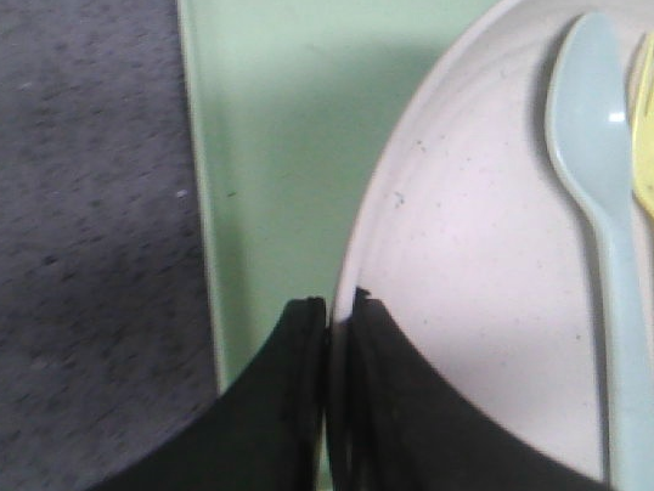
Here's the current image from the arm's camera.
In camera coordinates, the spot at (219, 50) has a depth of 25.8 cm.
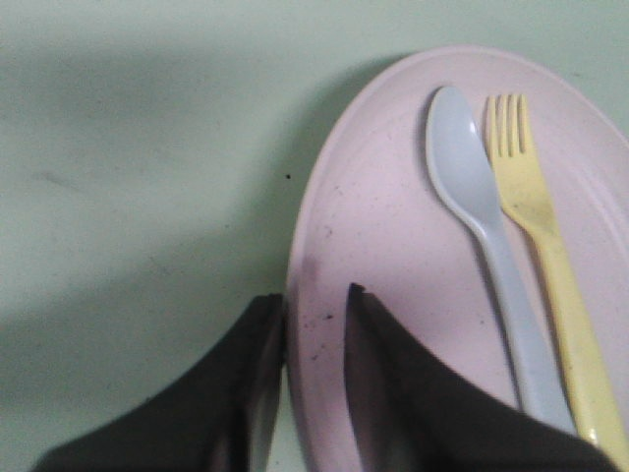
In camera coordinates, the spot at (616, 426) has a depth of 19.1 cm.
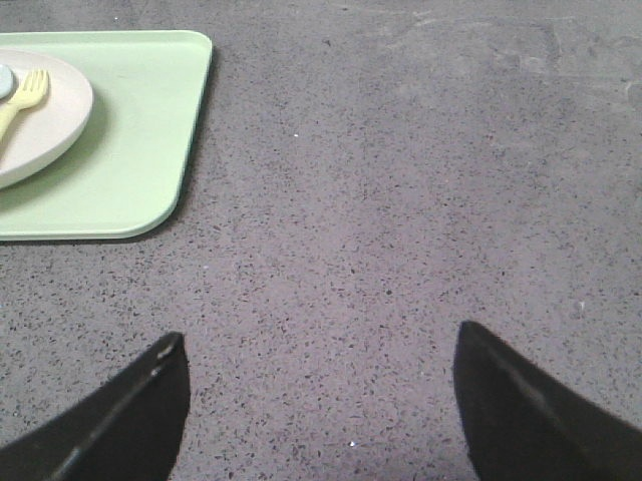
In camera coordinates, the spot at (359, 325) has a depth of 28.7 cm.
